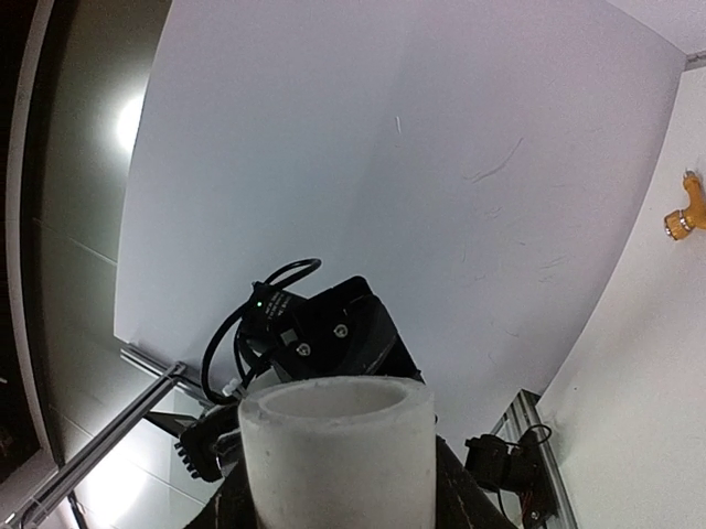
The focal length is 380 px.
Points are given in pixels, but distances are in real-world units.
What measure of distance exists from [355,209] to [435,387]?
382 millimetres

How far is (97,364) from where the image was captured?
136.9 cm

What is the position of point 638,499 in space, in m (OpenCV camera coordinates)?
(0.350, 0.280, 0.297)

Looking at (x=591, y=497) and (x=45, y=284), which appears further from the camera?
(x=45, y=284)

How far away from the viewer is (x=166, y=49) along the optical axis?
61.7 cm

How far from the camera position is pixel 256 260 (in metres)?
0.71

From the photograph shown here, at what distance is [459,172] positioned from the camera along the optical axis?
1.961ft

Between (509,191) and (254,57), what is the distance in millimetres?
502

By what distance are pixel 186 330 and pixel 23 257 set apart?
3.943ft

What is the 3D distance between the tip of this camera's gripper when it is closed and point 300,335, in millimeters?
115

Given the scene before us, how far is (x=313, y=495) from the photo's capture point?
0.06 meters

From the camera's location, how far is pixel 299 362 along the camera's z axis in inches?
7.61

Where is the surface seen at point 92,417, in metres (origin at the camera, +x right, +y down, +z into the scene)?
(-1.264, 0.761, 1.505)

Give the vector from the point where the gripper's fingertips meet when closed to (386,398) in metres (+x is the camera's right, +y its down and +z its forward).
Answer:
(0.009, -0.016, 0.002)

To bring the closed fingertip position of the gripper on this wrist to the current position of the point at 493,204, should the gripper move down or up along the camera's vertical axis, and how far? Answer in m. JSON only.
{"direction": "up", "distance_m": 0.153}

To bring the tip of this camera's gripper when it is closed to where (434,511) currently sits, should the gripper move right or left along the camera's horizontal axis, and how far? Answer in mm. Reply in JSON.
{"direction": "right", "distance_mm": 18}

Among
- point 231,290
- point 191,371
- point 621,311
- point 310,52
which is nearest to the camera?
point 621,311

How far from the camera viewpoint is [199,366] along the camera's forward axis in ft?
2.68

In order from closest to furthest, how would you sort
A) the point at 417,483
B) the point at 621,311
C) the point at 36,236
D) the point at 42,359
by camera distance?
1. the point at 417,483
2. the point at 621,311
3. the point at 36,236
4. the point at 42,359

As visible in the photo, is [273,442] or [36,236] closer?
[273,442]

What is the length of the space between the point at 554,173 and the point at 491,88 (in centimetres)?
17.7

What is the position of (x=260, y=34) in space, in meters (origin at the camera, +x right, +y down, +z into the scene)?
(-0.151, -0.413, 0.585)

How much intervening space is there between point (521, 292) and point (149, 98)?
2.670 ft

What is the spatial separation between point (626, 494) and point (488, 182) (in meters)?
0.52

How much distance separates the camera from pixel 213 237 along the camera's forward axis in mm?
714

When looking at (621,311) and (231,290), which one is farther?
(231,290)

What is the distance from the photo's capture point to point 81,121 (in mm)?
1059
